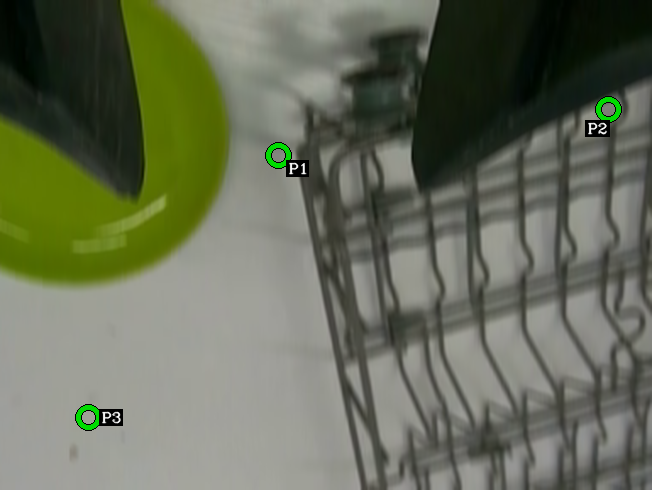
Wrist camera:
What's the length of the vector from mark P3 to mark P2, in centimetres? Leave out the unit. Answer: 35.4
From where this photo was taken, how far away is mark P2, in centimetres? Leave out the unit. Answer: 39.8
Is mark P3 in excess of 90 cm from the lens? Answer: No.
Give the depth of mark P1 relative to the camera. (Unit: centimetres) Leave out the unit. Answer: 35.5
